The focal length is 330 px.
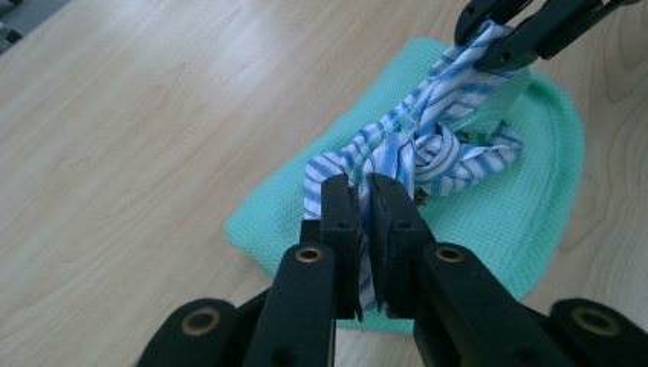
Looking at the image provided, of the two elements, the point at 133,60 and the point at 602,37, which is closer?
the point at 602,37

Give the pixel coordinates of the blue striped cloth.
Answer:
(416, 144)

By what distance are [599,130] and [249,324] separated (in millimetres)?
209

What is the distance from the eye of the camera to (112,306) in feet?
0.584

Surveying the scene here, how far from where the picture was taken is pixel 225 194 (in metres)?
0.199

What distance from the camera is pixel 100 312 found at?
17.7 centimetres

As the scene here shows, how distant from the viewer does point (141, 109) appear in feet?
0.800

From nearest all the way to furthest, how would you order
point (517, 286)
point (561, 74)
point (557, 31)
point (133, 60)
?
point (557, 31) → point (517, 286) → point (561, 74) → point (133, 60)

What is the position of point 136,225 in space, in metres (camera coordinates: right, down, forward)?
(-0.112, 0.026, 0.199)

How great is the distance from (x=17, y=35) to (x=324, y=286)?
173.8cm

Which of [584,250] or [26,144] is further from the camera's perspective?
[26,144]

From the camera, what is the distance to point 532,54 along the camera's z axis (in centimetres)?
12.0

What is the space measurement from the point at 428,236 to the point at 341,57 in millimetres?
190

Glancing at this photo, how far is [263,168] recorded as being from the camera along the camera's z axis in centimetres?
20.2

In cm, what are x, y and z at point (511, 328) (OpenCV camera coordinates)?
(2.9, 2.2, 5.0)

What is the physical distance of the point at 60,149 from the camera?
238 mm

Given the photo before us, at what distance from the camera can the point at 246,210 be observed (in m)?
0.177

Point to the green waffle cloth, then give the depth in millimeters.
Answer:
(528, 222), 159 millimeters
